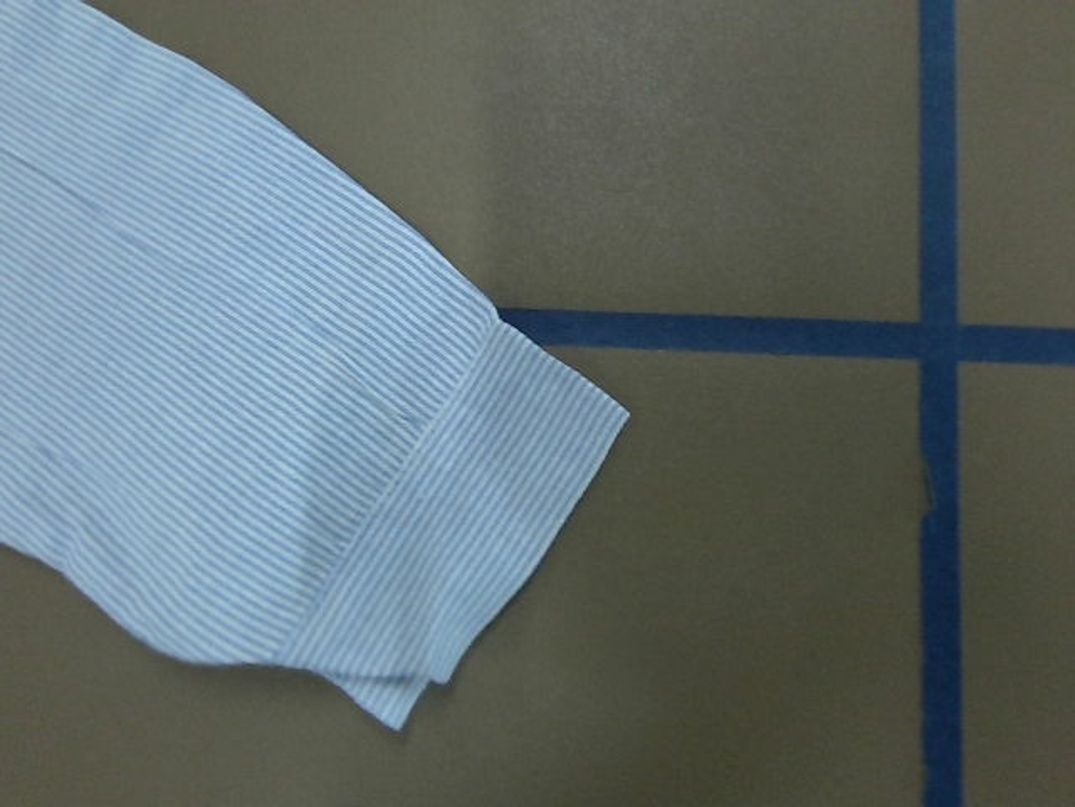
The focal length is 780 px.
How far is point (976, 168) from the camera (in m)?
0.211
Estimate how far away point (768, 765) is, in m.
0.196
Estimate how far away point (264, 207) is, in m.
0.220
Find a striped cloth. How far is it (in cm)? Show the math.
Position in the image: (286, 446)
Edge pixels: (63, 572), (344, 176)
Size in pixels = sqrt((344 - 63)^2 + (572 - 176)^2) = 486 px
True size ≈ 13.3 cm
Depth = focal length * true size / size in pixels = 780 * 13.3 / 486 = 21.3 cm
